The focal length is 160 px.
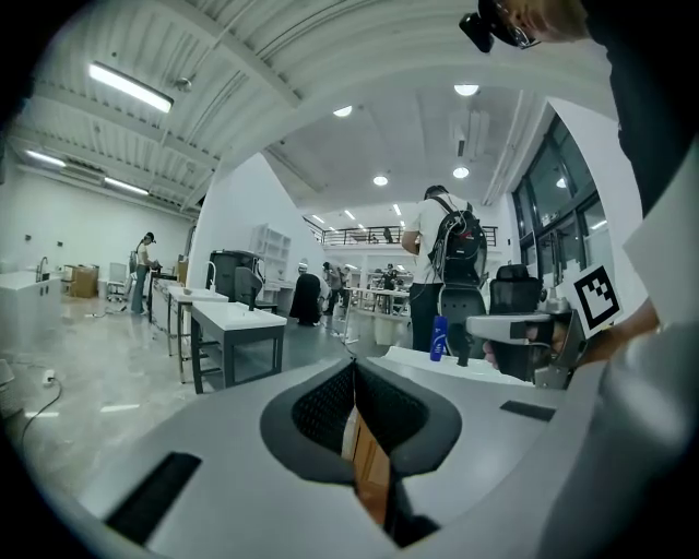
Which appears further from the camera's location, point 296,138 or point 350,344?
point 296,138

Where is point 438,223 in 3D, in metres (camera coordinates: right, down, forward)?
(0.523, -0.332, 0.890)

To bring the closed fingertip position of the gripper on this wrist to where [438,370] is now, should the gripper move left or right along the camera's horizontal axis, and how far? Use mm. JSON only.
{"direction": "right", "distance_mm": 302}

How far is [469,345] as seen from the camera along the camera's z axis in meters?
0.506

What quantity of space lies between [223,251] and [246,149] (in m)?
1.363

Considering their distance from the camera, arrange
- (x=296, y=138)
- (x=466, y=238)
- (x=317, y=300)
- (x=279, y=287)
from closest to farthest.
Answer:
(x=466, y=238) < (x=317, y=300) < (x=279, y=287) < (x=296, y=138)

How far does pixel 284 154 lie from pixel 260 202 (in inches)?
121.73

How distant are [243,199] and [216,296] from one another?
2.076 m

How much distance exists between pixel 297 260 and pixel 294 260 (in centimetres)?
13.1

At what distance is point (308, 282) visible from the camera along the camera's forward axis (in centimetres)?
267.4

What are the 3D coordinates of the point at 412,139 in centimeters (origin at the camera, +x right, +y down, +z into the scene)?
(172.1, -392.2, 364.2)

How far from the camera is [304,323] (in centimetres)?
273.8

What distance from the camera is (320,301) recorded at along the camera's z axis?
283.1 centimetres

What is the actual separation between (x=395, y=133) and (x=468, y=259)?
15.613 feet

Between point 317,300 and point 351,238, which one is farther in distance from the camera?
point 351,238

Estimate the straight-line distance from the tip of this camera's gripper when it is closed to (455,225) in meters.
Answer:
0.949

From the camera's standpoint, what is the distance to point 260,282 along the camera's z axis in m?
1.676

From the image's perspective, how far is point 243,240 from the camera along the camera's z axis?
2.608 meters

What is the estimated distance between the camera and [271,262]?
347.4cm

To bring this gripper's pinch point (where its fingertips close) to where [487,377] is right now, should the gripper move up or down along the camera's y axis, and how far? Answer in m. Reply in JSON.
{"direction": "down", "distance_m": 0.286}

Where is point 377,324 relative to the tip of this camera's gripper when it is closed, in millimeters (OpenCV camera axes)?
(362, 592, 2125)

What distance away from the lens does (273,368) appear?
906 millimetres

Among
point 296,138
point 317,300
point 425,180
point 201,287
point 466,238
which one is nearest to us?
point 466,238

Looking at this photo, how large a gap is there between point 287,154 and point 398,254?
16.861 feet

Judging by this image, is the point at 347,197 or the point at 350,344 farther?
the point at 347,197

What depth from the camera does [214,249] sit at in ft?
6.595

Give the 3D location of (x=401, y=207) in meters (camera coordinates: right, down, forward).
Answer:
(1.895, -2.663, 5.762)
